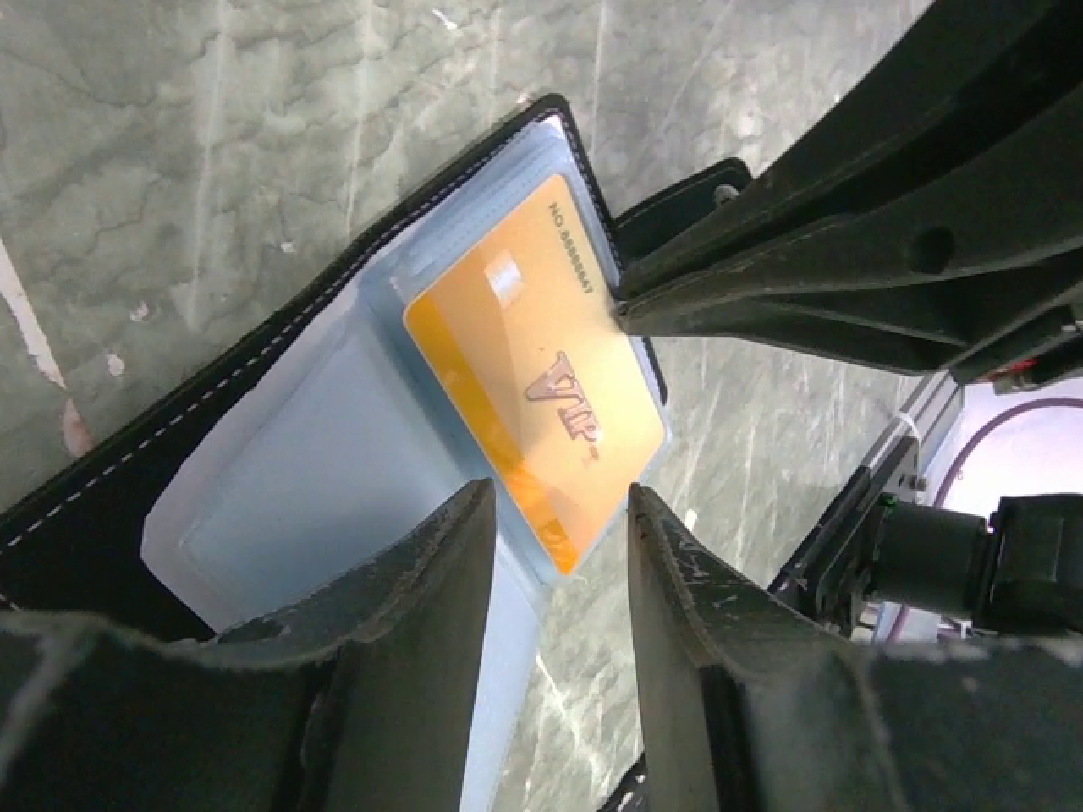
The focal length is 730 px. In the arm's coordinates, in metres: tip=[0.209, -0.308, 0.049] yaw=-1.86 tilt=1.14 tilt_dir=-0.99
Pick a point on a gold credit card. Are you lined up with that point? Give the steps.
Gold credit card: pixel (544, 381)
Spot straight below the gripper: (432, 472)
Gap right in the picture ≈ 0.017 m
Gap up in the picture ≈ 0.022 m
Picture right, in the arm's axes = (cos(yaw), sin(yaw)) = (cos(-1.86), sin(-1.86)) = (-0.285, -0.958)
Picture up, in the arm's axes = (-sin(yaw), cos(yaw)) = (0.958, -0.285)
Move = gap right · picture right + gap up · picture up = 0.017 · (-0.285, -0.958) + 0.022 · (0.958, -0.285) = (0.016, -0.023) m
Goal = tip + move = (0.209, -0.308) + (0.016, -0.023) = (0.225, -0.331) m
Length of the move = √(0.016² + (-0.023)²) = 0.028 m
Lined up (within 0.02 m)? 0.028 ≥ 0.02, so no
